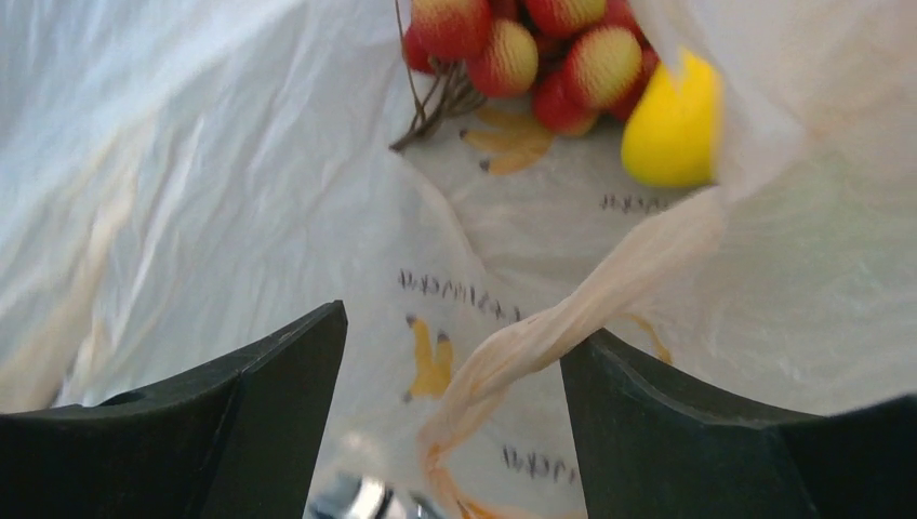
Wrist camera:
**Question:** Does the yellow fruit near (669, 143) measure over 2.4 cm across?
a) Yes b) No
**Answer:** a

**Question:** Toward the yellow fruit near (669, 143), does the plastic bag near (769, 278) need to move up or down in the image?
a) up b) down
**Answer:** a

